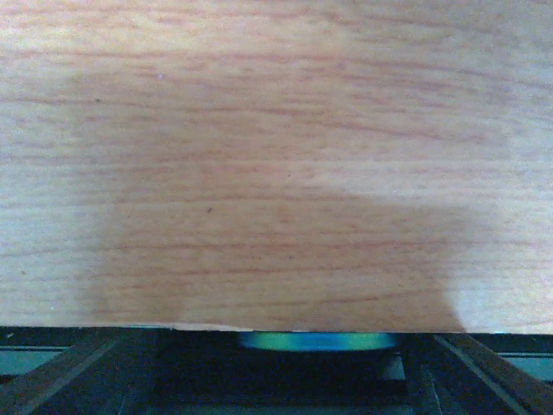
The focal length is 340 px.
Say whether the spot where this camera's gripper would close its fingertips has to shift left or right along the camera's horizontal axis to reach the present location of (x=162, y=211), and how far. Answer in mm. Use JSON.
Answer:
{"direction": "left", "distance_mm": 24}

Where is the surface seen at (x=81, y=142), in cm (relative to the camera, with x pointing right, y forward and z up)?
(-3.8, 6.5, 1.3)

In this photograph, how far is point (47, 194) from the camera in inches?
2.63

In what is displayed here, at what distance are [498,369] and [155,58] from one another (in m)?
0.08

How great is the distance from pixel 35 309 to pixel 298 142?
66 millimetres

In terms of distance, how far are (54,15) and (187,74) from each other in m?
0.03

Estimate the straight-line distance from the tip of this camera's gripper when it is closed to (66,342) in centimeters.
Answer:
6.1

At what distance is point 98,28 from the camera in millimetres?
61

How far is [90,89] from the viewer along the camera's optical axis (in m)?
0.06

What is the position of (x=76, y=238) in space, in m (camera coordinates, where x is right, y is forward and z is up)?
(-0.041, 0.069, -0.006)

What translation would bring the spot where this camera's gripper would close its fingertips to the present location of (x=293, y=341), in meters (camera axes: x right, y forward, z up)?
(0.003, -0.016, 0.002)

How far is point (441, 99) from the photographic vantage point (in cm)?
6.6

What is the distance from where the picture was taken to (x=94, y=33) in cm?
6.1

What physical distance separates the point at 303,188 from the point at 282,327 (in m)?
0.03

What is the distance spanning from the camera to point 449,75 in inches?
2.55

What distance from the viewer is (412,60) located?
0.210ft

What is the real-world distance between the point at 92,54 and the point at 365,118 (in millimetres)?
52

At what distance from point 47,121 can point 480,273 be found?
9.4 centimetres

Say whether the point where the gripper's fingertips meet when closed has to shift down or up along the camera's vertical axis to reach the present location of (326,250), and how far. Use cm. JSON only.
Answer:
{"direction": "up", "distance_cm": 2.5}

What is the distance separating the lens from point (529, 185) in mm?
70

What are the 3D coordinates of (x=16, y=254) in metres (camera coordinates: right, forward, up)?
(-0.054, 0.069, -0.010)

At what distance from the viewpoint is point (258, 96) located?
0.06 m
